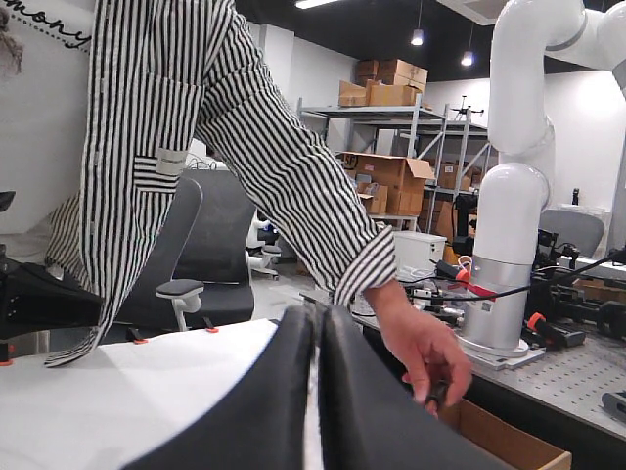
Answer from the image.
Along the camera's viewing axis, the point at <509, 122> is 80 cm out.
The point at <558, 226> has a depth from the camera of 327 cm.
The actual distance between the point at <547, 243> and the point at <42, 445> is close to 134 cm.
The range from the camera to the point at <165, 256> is 170 cm.
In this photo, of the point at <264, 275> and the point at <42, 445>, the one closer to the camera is the point at <42, 445>.
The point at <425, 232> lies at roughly 553 cm from the camera.
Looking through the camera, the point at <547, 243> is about 142 cm away.
